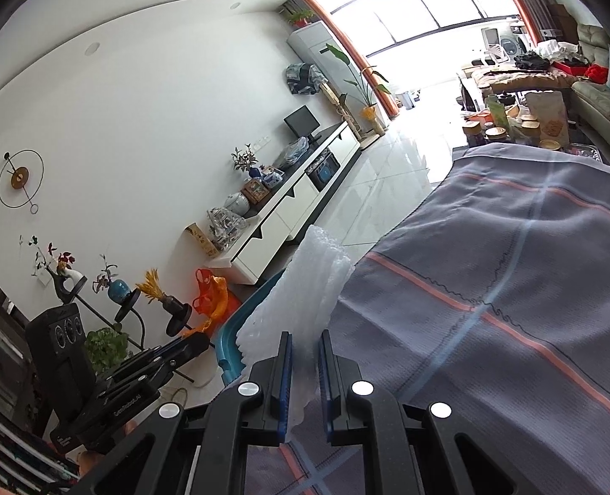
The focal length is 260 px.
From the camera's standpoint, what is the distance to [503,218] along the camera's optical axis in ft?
0.527

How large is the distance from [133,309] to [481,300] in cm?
163.7

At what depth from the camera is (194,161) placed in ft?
5.911

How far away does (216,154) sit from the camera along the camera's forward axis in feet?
6.356

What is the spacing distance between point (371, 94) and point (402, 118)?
1.715 feet

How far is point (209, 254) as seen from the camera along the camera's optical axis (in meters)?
1.756

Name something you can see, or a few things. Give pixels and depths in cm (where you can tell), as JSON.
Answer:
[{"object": "grey checked tablecloth", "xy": [496, 320], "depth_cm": 11.8}, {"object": "white foam net", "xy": [303, 295]}]

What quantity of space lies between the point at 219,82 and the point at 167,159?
3.212ft

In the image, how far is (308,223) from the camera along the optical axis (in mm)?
2070

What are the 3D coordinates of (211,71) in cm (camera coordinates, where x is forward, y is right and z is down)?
(191.9, -86.6, -170.7)

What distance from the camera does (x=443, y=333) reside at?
0.135 meters

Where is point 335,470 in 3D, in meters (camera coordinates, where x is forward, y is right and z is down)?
(0.107, 0.018, 0.128)

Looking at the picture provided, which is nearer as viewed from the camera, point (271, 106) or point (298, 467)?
point (298, 467)

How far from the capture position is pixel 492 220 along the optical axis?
0.166 m

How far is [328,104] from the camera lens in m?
2.952

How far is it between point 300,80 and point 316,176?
1.407 m

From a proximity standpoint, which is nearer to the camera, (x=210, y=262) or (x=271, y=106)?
(x=210, y=262)
